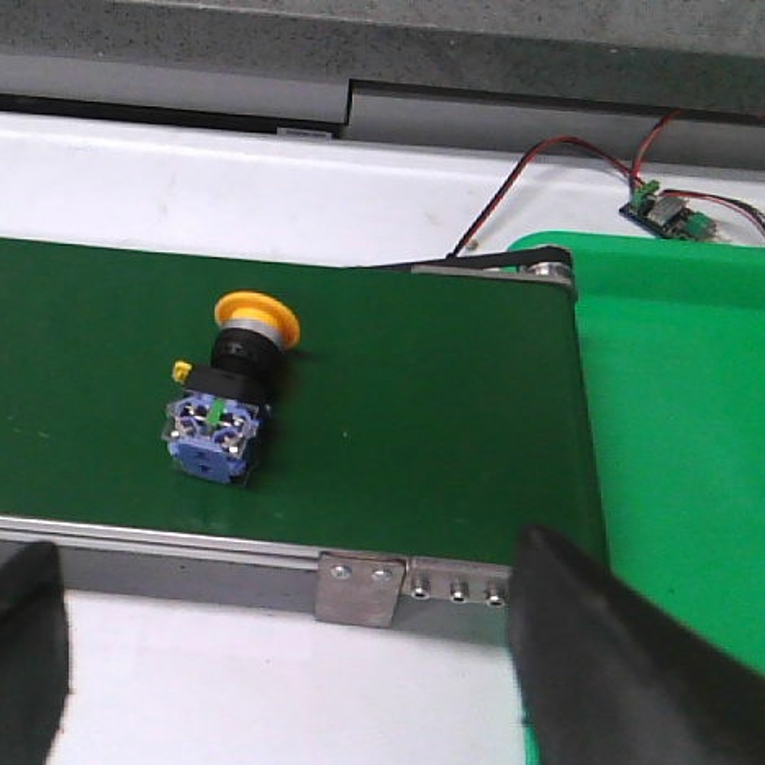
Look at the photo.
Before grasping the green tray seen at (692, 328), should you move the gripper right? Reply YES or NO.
YES.
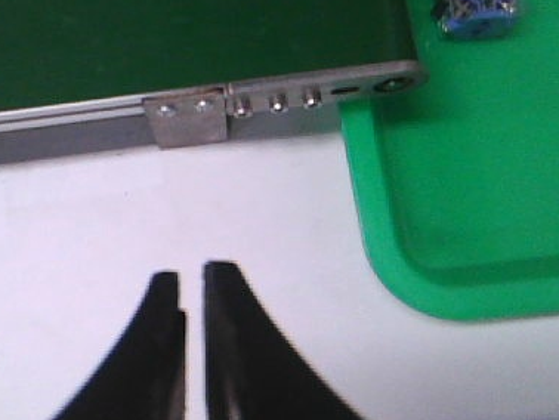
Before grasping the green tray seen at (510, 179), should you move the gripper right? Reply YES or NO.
YES.
